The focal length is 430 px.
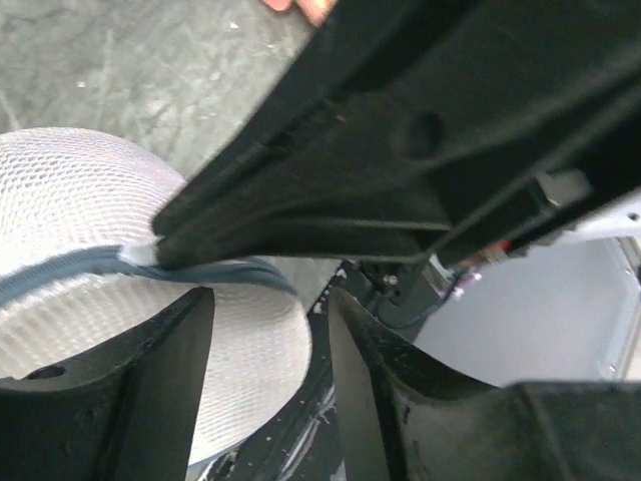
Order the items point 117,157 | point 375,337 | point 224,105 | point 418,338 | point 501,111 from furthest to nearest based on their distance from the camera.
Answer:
point 418,338 > point 224,105 > point 117,157 > point 375,337 > point 501,111

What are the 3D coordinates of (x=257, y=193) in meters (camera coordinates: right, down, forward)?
(-0.014, -0.010, 0.096)

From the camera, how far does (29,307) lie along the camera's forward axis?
0.350 ft

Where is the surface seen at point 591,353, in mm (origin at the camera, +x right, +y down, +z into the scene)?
(412, 172, 686)

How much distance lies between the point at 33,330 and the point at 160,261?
0.129 ft

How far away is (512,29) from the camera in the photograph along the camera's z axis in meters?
0.06

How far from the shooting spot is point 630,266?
77.8cm

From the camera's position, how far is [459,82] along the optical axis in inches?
2.80

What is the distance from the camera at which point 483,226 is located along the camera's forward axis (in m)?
0.11

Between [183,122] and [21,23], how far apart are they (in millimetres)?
118

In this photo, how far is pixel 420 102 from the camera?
0.249 feet

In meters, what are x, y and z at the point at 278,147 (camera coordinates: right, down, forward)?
(-0.009, -0.021, 0.096)

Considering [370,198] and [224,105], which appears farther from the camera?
[224,105]

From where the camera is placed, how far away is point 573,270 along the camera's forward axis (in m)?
0.66

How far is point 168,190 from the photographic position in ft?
0.50

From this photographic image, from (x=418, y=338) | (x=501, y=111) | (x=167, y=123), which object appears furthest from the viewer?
(x=418, y=338)

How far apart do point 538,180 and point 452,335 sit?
429 millimetres

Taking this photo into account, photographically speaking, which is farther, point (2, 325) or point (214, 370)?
point (214, 370)

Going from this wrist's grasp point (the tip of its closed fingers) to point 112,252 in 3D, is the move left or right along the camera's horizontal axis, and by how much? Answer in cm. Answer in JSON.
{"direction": "left", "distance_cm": 4.0}

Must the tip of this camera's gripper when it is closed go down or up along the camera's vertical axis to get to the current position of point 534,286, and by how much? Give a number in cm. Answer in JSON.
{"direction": "down", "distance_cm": 4.2}

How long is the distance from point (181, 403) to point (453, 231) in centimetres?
8.1

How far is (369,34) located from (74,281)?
9.3 centimetres

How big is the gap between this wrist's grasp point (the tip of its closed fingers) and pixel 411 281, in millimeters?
320

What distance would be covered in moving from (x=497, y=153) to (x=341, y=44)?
39 mm

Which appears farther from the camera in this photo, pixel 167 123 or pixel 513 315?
pixel 513 315

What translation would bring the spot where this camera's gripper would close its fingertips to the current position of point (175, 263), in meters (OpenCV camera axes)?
(-0.022, -0.012, -0.035)

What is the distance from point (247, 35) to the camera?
359 mm
